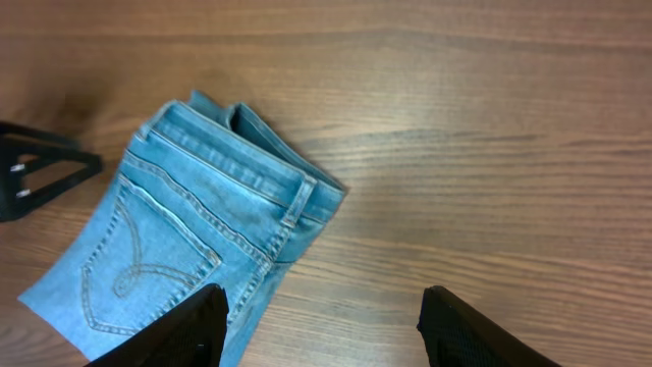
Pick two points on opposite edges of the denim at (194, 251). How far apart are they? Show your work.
Real size: about 22.9 cm
Endpoints: (108, 190), (267, 303)
Apparent size = sqrt((267 - 108)^2 + (303 - 190)^2) = 195 px
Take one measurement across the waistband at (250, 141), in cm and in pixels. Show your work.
Real size: about 7.1 cm
Endpoints: (233, 180), (261, 120)
Apparent size = sqrt((261 - 233)^2 + (180 - 120)^2) = 66 px
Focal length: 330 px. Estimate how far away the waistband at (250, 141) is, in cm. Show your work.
Depth = focal length * real size / apparent size = 330 * 7.1 / 66 = 35.5 cm
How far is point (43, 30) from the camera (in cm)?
40.4
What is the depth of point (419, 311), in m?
0.35
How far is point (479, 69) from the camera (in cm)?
32.8
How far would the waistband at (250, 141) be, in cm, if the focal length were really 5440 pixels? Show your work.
Depth = focal length * real size / apparent size = 5440 * 7.1 / 66 = 585.2 cm
